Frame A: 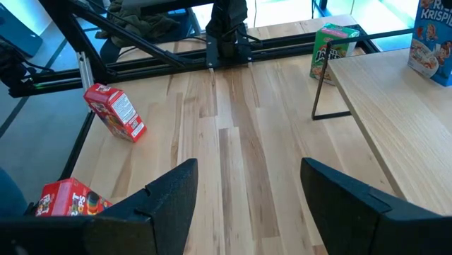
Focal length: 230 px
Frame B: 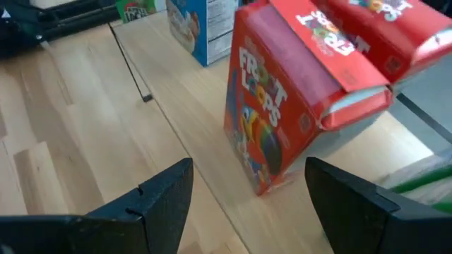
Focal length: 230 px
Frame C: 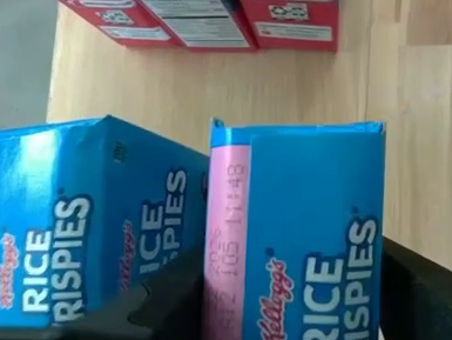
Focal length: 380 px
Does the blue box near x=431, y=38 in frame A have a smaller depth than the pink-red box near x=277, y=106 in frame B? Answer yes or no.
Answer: no
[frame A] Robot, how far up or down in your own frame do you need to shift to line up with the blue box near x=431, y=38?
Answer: 6.0 cm up
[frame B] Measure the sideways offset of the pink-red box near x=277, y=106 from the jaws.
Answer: 1.2 cm right
